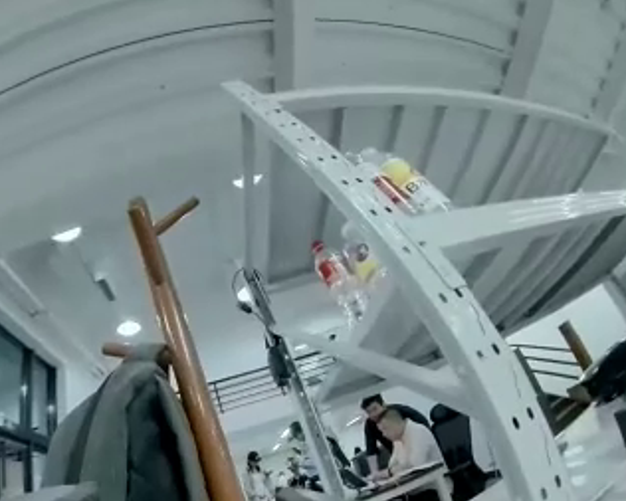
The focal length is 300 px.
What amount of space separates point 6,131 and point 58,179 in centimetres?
33.1

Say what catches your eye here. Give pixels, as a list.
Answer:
- pole [191,397]

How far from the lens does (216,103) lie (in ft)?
4.599

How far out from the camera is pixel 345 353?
17.89 inches

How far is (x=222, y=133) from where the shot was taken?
1.511 meters

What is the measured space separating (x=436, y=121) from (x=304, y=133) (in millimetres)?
511

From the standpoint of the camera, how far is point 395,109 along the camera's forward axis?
29.04 inches

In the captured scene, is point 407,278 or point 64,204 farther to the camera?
point 64,204

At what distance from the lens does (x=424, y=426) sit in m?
2.015

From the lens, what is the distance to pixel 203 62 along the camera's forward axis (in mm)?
1254

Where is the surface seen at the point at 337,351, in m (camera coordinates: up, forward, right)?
(-0.155, 0.473, 0.044)

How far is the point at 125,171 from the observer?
122.2 cm

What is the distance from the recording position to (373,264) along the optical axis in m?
0.455

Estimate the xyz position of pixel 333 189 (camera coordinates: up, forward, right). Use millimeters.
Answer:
(72, 380, 25)

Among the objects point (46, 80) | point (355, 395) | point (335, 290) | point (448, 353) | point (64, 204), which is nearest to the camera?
point (448, 353)

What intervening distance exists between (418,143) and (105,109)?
1.225 metres

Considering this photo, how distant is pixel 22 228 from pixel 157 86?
93.2 cm

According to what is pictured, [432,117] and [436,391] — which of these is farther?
[432,117]
